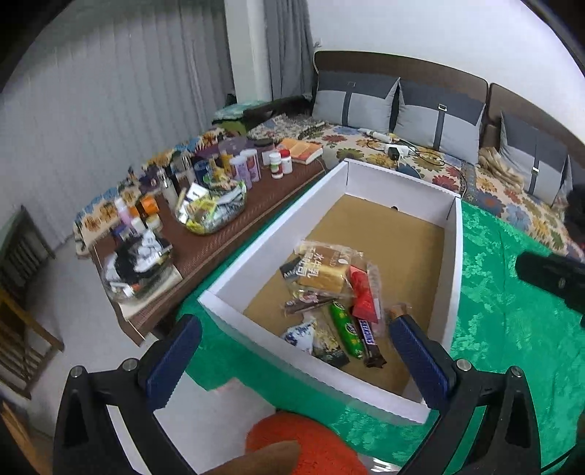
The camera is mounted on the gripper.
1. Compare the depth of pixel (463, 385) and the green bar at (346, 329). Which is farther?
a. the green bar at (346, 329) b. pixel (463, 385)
a
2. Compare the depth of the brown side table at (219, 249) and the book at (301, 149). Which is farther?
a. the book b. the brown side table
a
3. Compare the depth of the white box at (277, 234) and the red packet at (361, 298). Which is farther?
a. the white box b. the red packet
a
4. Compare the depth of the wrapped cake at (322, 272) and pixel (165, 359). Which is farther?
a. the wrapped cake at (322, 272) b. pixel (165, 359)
a
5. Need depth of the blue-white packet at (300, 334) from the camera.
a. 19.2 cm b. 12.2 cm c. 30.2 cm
c
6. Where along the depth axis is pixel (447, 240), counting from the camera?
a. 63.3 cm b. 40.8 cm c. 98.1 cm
b
